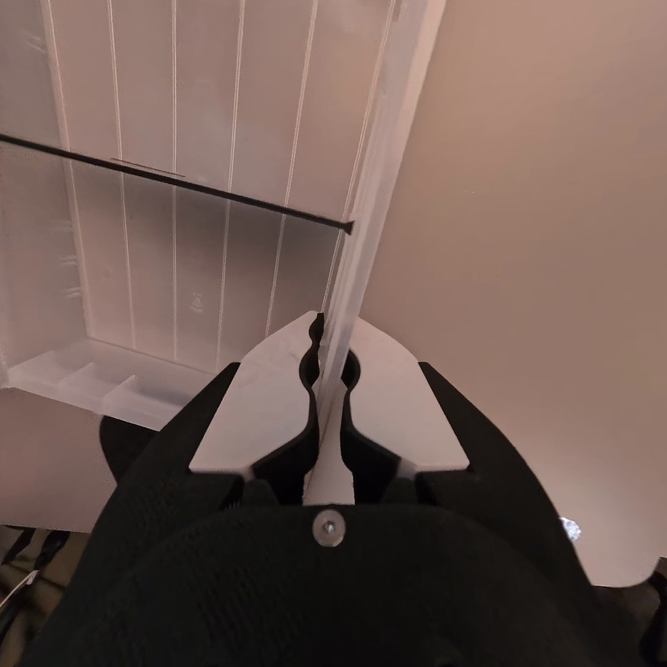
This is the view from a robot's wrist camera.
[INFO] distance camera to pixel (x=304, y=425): 0.074 metres
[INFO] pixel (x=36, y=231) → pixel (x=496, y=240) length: 0.283 metres
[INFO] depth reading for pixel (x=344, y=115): 0.145 metres
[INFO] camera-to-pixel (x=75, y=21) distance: 0.143 metres
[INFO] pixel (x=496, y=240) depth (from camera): 0.156 metres
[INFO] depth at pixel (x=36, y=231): 0.179 metres
